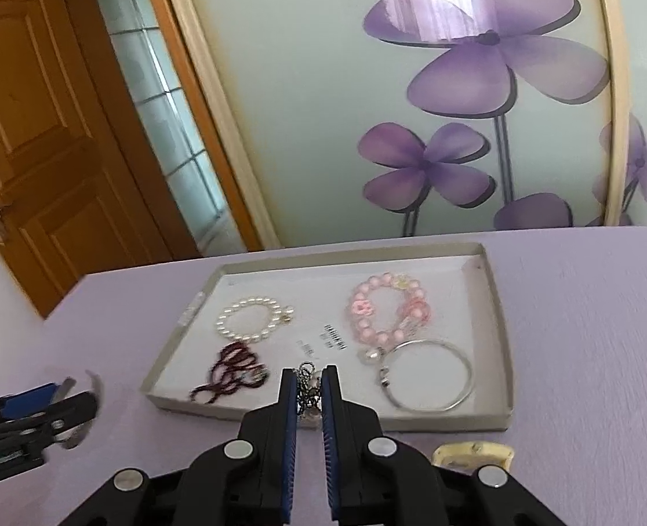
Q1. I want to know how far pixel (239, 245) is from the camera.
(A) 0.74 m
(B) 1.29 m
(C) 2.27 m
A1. C

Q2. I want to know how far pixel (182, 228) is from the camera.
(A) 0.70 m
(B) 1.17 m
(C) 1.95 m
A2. C

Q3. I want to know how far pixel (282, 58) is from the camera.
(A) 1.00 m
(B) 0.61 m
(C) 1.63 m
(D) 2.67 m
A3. B

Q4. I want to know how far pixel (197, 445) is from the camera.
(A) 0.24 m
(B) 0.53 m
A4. A

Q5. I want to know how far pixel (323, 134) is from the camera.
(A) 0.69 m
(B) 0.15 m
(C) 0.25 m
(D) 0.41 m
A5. A

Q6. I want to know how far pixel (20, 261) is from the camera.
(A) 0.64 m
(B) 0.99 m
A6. B

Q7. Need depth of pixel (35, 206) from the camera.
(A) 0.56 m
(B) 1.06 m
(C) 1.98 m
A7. B

